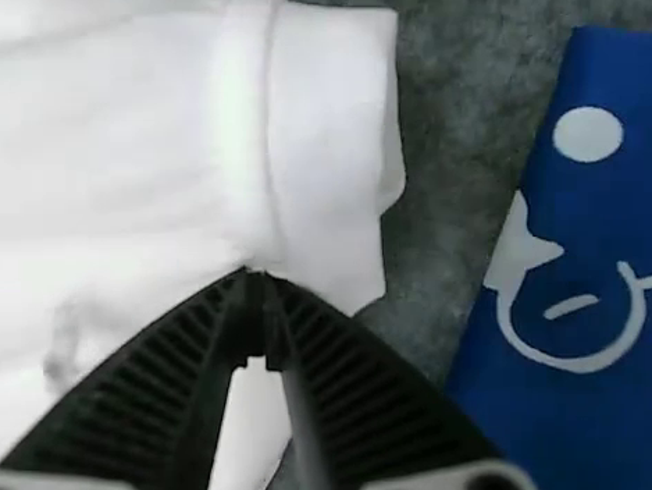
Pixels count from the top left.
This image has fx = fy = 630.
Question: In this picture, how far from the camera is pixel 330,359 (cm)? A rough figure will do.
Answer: approximately 11 cm

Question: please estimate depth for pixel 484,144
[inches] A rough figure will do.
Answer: approximately 5 in

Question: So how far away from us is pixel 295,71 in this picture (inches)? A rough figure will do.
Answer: approximately 5 in

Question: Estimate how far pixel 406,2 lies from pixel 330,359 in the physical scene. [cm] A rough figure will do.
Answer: approximately 7 cm

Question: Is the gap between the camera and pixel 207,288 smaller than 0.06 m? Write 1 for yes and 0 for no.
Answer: 0

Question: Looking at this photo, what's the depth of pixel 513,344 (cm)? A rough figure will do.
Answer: approximately 13 cm

